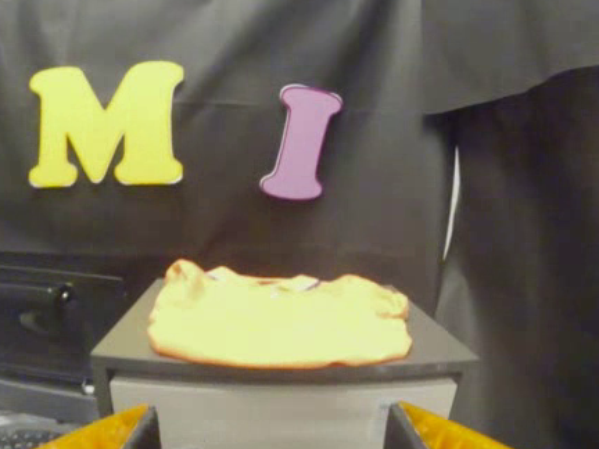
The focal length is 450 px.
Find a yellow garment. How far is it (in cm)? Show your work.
Pixel: (230, 319)
Edges: (152, 307), (406, 332)
Size in the image = √((406 − 152)² + (332 − 307)²) = 255 px
Physical size ≈ 26.8 cm
Distance = focal length × physical size / size in the image = 450 × 26.8 / 255 = 47.3 cm
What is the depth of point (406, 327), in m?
0.505
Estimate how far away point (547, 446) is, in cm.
66.2
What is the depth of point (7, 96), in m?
0.868
